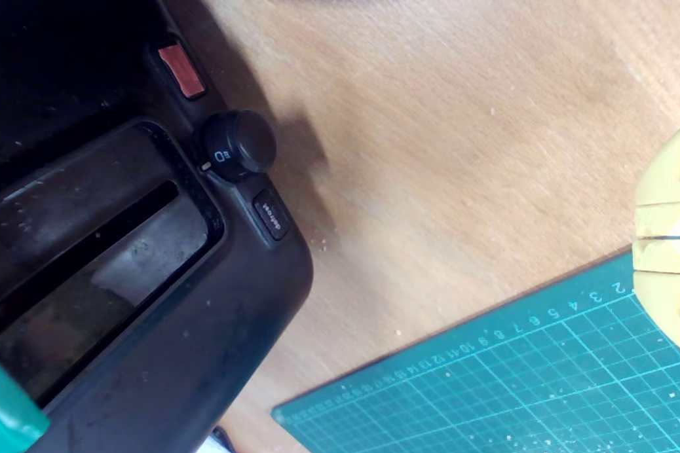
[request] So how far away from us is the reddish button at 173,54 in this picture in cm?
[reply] 25 cm
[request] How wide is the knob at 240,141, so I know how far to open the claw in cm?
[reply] 4 cm
